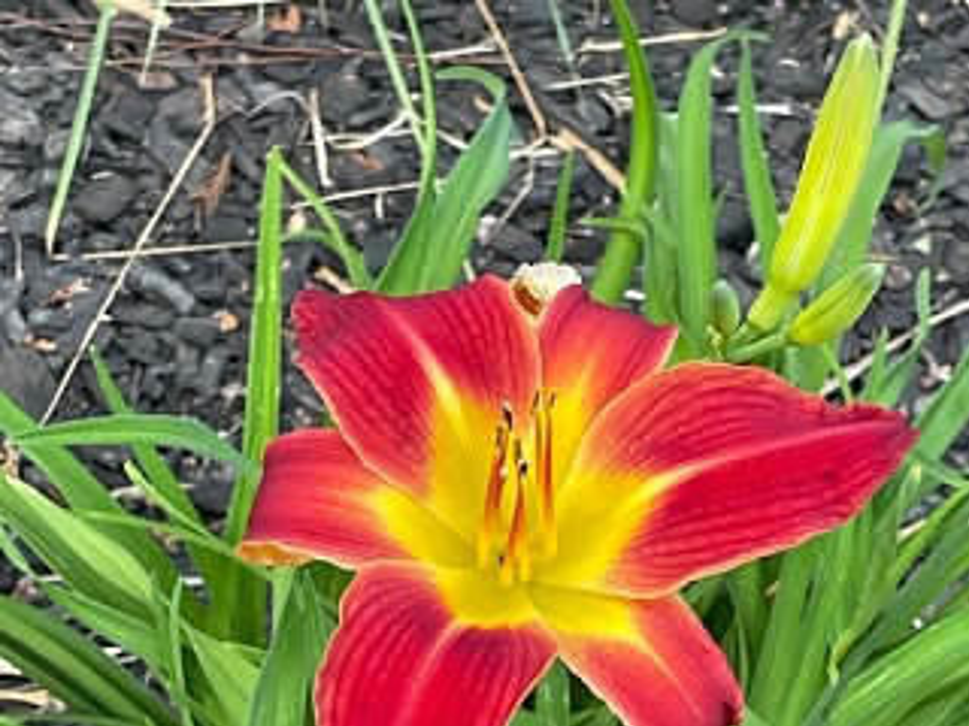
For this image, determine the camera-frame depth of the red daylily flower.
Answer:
54.2 cm.
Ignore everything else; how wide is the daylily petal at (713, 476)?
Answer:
4.0 cm.
